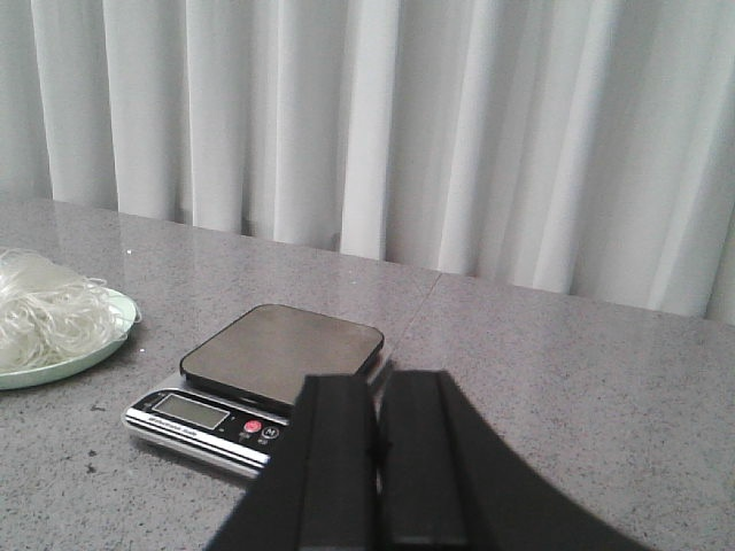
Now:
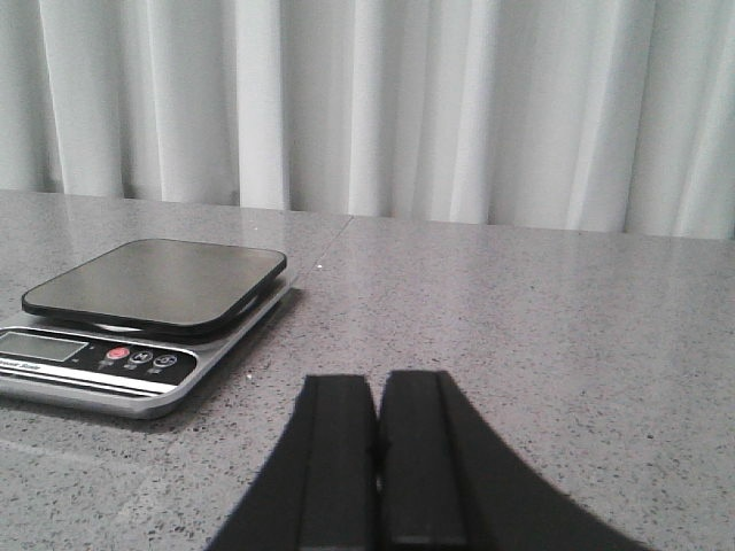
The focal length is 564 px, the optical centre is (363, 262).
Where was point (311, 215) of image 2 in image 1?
[404, 268]
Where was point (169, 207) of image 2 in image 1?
[280, 249]
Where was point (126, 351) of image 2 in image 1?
[259, 425]
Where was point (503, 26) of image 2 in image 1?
[602, 115]
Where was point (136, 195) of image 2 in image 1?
[251, 230]
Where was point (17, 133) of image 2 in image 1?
[158, 170]
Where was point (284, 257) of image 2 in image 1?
[382, 336]
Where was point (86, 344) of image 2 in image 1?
[229, 414]
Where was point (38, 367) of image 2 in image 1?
[195, 434]
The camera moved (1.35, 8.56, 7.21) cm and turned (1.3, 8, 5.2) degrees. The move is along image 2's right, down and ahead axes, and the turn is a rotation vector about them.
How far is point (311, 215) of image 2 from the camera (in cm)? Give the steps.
Match in image 1: (404, 268)
Lens distortion: small
Without the rotation = (404, 268) rotated by (-1.3, -8, -5.2) degrees = (326, 281)
Disparity in y = 281 - 215 = 66 px
Pixels from centre = 281 - 262 = 19 px
Depth = (focal length * move down - pixels from centre * move ahead) / disparity = (564 * 8.56 - 19 * 7.21) / 66 = (4827.84 - 136.99) / 66 = 4690.85 / 66 = 71.1 cm
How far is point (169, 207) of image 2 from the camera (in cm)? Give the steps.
Match in image 1: (280, 249)
Lens distortion: small
Without the rotation = (280, 249) rotated by (-1.3, -8, -5.2) degrees = (197, 273)
Disparity in y = 273 - 207 = 66 px
Pixels from centre = 273 - 262 = 11 px
Depth = (focal length * move down - pixels from centre * move ahead) / disparity = (564 * 8.56 - 11 * 7.21) / 66 = (4827.84 - 79.31) / 66 = 4748.53 / 66 = 71.9 cm
